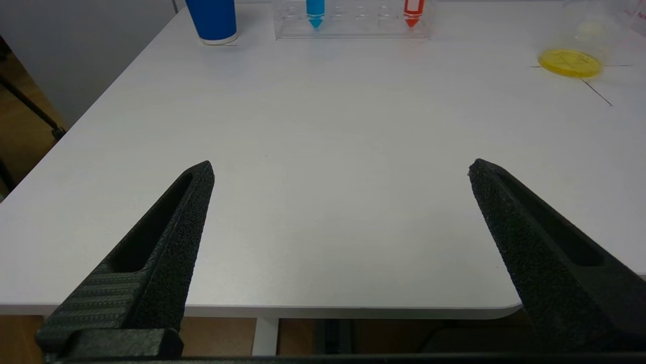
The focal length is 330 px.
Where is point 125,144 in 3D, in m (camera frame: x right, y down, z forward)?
(-0.202, -0.036, 0.336)

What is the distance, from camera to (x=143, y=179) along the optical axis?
11.84 inches

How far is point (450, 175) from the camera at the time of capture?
0.298 metres

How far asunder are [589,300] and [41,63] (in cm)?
107.7

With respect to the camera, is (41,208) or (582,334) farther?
(41,208)

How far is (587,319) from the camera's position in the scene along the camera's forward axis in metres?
0.067

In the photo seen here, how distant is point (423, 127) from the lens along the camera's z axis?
0.351 meters

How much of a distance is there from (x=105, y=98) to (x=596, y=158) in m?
0.549

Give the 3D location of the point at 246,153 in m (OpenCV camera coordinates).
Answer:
(-0.073, -0.025, 0.323)

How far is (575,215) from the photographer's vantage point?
0.264 metres

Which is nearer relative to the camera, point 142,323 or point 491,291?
point 142,323

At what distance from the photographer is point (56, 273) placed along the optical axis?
234 mm

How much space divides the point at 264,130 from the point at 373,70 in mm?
190

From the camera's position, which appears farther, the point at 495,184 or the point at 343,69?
the point at 343,69

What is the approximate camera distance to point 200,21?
481mm

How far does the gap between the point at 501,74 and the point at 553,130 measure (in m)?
0.125

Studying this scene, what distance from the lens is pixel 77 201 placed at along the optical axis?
28.2 cm

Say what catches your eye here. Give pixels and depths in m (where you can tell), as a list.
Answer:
- red tube (413, 12)
- beaker (571, 55)
- blue tube (314, 12)
- blue-and-white paper cup (212, 20): 0.479 m
